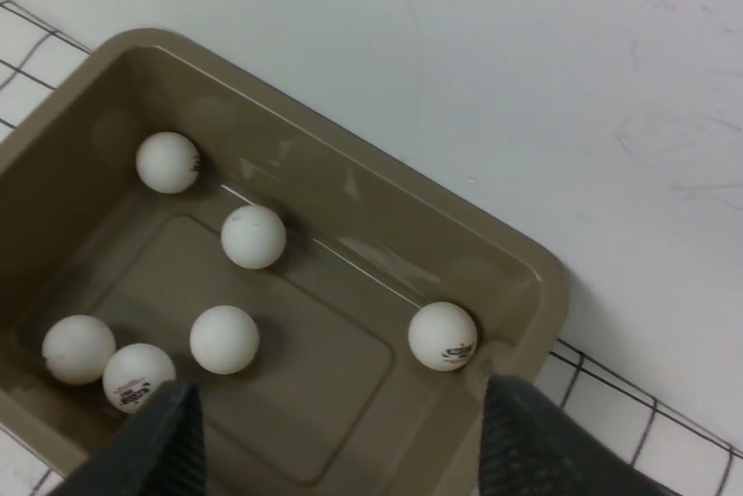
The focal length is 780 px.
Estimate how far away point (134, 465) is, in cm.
8.9
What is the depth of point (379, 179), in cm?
42.9
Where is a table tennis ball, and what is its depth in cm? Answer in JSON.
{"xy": [78, 346], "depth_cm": 44.1}
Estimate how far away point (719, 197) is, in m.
0.30
